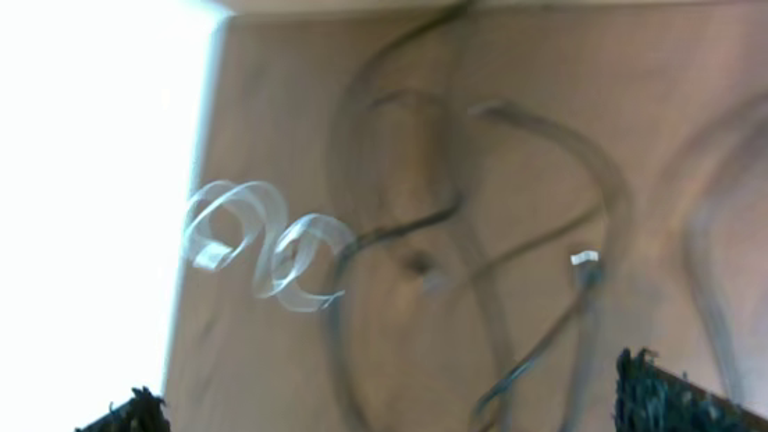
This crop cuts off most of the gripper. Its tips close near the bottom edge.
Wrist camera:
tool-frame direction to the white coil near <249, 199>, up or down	down
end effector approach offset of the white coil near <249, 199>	41.4 cm
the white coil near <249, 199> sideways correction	14.3 cm to the left
